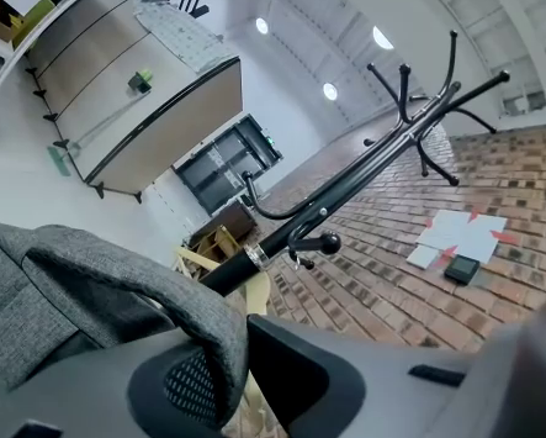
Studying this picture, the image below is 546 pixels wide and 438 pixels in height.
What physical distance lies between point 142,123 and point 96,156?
497 millimetres

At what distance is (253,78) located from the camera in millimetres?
4791

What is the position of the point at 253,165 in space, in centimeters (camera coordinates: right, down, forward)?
(-54.9, -155.9, 533.5)

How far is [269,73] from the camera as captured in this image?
16.010ft

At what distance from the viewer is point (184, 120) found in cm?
151.9

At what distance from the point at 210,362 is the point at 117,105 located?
1918 millimetres

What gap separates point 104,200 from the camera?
1.300 metres

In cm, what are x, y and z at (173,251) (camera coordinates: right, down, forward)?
(-122.6, 39.8, 205.9)

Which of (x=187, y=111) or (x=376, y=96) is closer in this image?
(x=187, y=111)

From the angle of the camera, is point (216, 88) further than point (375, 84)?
No

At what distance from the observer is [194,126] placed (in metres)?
1.710

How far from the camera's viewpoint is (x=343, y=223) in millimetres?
1170

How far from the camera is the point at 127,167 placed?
4.668ft

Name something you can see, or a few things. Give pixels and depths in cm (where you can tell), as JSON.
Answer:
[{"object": "bag", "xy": [26, 297]}, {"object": "coat rack", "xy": [359, 179], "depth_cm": 30.1}]

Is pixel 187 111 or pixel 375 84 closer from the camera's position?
pixel 187 111

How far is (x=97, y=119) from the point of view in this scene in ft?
3.475

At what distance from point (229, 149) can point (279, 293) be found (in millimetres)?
4951

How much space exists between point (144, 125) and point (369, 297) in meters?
1.817
